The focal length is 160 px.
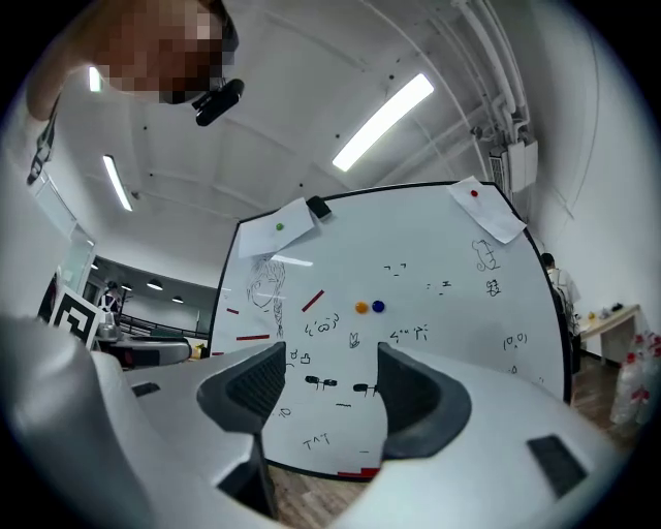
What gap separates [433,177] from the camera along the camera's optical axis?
2.091m

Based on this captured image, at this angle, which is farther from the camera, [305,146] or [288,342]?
[305,146]

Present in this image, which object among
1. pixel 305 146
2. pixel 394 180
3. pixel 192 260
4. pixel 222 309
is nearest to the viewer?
pixel 222 309

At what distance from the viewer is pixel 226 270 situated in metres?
0.572

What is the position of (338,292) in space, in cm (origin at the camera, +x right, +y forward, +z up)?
(2.3, 41.8, -7.3)

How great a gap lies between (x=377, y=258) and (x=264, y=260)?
382 millimetres

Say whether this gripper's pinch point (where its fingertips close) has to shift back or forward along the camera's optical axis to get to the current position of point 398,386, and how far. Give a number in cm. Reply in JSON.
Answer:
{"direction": "back", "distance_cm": 3.7}

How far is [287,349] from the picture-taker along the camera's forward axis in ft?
1.253

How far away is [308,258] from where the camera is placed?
1.609 ft

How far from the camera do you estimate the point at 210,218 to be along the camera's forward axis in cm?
275.7

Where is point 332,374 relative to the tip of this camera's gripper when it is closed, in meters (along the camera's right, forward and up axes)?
(0.012, 0.224, -0.206)

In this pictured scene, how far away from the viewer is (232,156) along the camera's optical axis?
1939 mm

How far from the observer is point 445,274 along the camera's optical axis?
36.0 centimetres

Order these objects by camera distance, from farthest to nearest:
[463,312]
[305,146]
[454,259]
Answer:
1. [305,146]
2. [454,259]
3. [463,312]

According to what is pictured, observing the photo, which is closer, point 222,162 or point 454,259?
point 454,259

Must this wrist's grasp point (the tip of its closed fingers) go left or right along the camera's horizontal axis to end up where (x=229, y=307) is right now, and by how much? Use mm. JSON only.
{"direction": "left", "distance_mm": 346}

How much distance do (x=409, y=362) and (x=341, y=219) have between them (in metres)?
0.504

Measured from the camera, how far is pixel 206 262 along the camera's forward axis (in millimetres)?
3126

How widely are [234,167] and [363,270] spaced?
2.887 meters

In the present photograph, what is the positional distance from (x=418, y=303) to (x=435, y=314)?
0.162 feet

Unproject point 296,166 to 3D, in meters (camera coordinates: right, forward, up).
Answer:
(-0.528, 2.234, 1.593)

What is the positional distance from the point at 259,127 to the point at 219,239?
2.474 metres

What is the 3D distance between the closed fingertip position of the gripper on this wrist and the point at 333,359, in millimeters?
296

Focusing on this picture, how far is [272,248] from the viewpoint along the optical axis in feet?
1.770

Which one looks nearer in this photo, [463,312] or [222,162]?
[463,312]

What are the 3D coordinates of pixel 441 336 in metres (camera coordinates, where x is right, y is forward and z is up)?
(0.262, 0.303, -0.165)

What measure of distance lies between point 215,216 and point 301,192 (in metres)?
1.901
